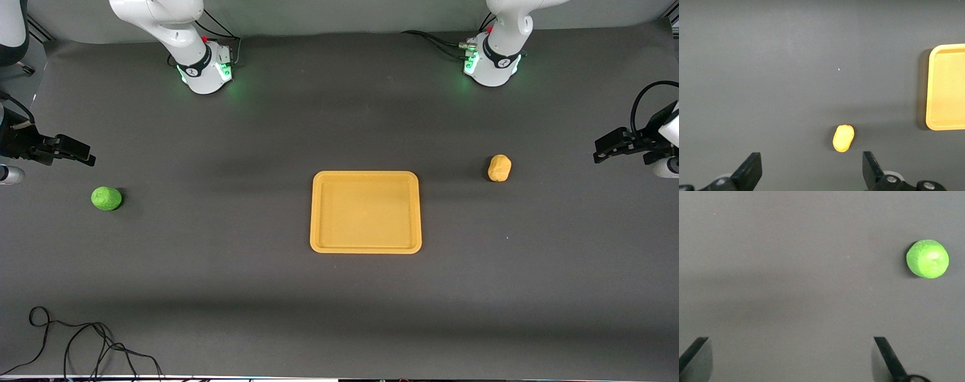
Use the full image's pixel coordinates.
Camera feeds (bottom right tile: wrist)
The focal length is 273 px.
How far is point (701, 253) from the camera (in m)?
0.57
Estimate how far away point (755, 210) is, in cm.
55.4
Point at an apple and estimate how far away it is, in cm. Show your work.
Pixel: (927, 259)
Opposite edges: (927, 239), (927, 278)
Apparent size = 278 − 239 = 39 px
Actual size ≈ 7.5 cm
Depth = focal length × actual size / apparent size = 273 × 7.5 / 39 = 52.5 cm
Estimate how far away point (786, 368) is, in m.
0.63
